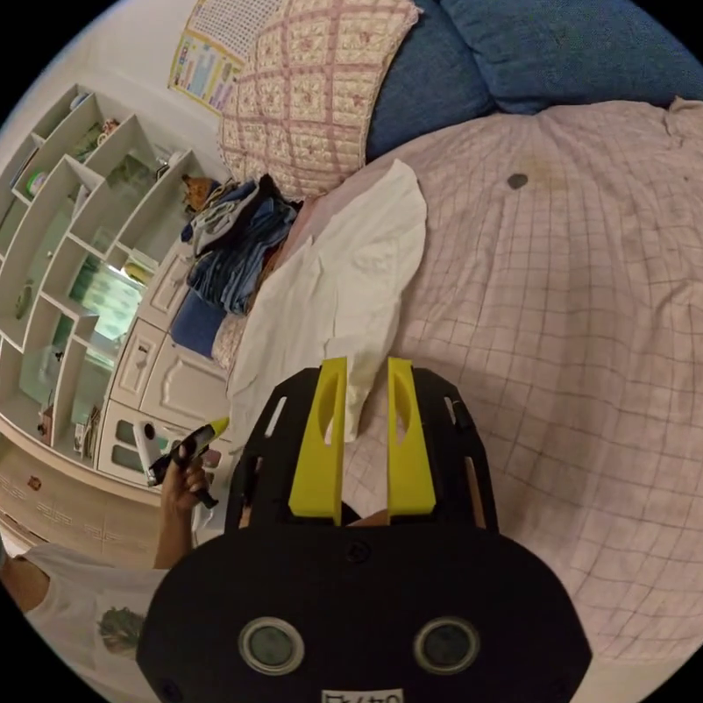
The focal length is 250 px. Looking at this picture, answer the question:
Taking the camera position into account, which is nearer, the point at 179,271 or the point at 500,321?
the point at 500,321

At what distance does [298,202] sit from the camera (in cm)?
99.8

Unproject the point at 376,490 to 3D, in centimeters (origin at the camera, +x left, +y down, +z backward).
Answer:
(-2.4, 14.8, -23.9)

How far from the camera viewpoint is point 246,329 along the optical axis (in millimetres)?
840

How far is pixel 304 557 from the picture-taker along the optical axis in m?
0.04

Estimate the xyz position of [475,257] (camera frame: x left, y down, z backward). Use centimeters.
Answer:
(-15.2, -12.1, -27.4)

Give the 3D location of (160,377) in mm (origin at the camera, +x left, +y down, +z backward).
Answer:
(1396, 164, -1515)

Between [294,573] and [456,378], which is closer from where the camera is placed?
[294,573]

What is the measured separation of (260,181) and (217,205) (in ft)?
0.73

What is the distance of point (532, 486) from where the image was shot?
0.14m

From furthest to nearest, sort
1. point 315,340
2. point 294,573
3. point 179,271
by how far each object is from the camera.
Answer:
point 179,271
point 315,340
point 294,573

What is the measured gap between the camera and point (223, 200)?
3.007ft

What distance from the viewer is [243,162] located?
996 millimetres

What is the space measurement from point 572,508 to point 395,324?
0.27 m

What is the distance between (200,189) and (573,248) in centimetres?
231.0

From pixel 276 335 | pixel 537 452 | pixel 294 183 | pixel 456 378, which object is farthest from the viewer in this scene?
pixel 294 183

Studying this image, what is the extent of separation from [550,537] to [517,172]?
46.7 cm

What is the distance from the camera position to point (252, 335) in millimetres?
768

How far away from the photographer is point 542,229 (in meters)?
0.22

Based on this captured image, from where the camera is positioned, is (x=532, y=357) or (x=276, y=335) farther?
(x=276, y=335)

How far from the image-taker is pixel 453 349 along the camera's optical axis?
24.6 cm

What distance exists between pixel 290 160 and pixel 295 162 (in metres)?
0.03

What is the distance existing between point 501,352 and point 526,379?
1.43 inches
